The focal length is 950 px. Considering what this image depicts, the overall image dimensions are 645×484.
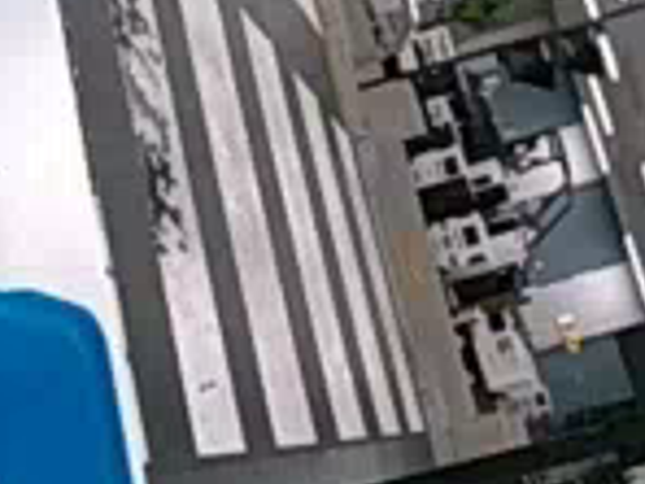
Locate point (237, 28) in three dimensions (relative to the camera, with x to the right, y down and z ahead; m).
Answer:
(-0.417, -1.051, 4.643)

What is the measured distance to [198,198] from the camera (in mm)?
3352

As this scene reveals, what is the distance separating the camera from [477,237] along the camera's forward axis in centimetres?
844.8

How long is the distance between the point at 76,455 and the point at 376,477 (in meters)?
4.463

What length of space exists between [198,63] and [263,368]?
125.5 cm

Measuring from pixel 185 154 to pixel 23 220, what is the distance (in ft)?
9.001

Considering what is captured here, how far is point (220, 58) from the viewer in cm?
418.3

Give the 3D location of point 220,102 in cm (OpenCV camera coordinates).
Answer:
(-43.0, -58.8, 398.5)

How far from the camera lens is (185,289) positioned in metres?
2.991

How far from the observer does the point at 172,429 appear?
8.572ft

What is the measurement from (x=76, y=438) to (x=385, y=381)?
5.355 m

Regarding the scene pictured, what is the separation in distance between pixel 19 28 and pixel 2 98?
0.081 metres

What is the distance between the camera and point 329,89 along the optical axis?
22.242ft

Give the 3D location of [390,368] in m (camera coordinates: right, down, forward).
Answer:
(0.427, 0.796, 5.992)

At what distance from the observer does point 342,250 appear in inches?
218.49

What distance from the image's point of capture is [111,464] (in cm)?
50.6

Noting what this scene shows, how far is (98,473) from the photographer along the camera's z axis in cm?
50.3

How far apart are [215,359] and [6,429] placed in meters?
2.593
